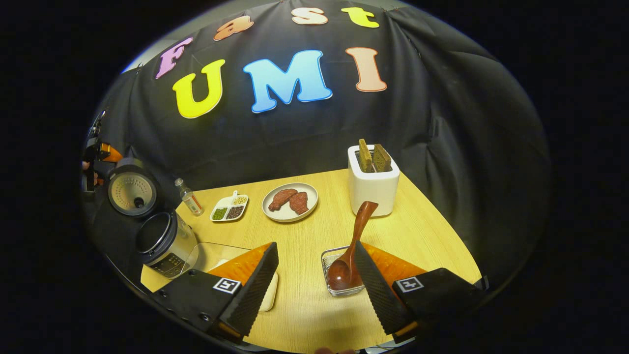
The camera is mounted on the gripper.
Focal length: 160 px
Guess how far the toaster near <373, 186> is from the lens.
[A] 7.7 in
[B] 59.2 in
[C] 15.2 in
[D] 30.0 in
[C] 15.2 in
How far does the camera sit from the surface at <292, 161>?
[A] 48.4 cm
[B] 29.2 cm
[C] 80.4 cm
[C] 80.4 cm
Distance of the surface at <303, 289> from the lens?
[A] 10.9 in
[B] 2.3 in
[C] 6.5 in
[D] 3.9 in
[A] 10.9 in
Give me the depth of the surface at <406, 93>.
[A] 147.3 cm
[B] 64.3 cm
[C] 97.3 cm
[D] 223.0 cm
[B] 64.3 cm
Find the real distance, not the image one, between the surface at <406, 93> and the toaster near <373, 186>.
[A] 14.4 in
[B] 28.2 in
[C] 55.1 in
[B] 28.2 in
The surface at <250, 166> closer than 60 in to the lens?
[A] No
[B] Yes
[B] Yes
